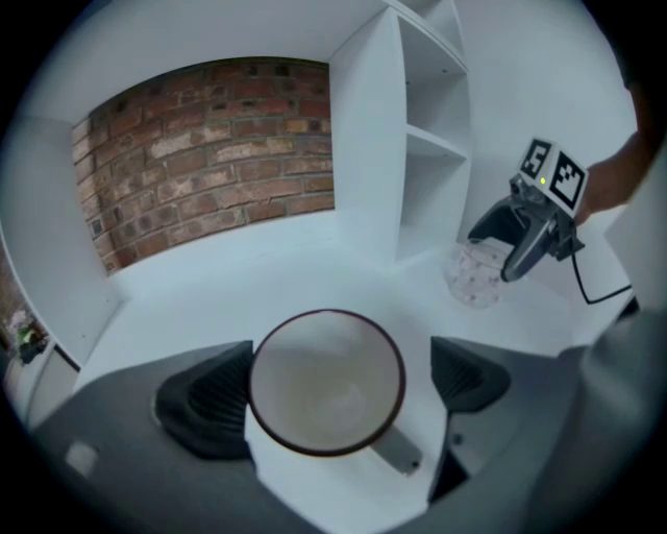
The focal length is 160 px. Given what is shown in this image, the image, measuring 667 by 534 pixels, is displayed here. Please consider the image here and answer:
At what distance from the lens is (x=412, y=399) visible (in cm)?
10.8

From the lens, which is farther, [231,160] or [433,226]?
[433,226]

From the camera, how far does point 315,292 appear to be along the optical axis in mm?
251

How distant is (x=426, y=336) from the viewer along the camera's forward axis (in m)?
0.17

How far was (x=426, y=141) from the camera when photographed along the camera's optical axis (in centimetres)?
23.2

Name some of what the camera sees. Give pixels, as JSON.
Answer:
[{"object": "white mug", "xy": [325, 377]}]

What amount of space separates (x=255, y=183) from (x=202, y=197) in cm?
15.0

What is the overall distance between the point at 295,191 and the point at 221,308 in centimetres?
36.8

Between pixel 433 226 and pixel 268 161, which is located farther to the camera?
pixel 433 226

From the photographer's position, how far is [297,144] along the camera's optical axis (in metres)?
0.38

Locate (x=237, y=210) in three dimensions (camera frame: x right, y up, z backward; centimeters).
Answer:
(-28.6, 14.8, -38.2)

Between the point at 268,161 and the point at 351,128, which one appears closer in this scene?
the point at 351,128

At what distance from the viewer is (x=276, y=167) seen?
1.261 ft

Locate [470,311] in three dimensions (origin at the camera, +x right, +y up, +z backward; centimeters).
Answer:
(19.7, -7.3, -19.3)

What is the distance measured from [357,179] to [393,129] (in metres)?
0.13

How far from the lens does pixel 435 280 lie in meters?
0.27

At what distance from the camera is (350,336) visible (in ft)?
0.31

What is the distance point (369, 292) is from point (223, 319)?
9.05 inches
